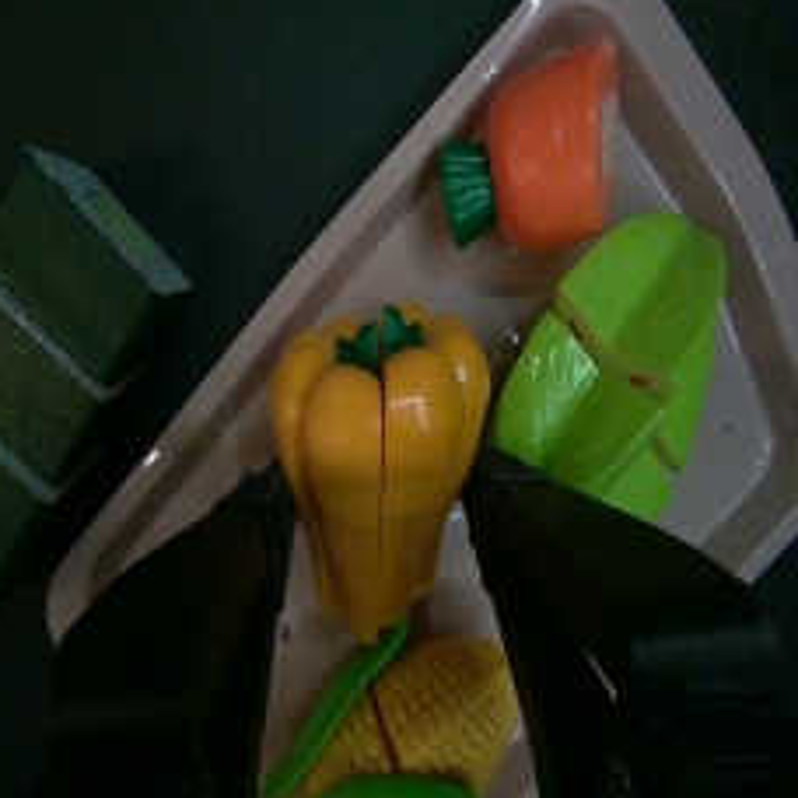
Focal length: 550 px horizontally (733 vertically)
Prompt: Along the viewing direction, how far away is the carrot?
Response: around 11.9 centimeters

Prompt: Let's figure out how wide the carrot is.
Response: around 2.7 centimeters

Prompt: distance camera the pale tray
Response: around 13.8 centimeters

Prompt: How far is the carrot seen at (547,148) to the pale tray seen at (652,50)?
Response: around 4.6 centimeters

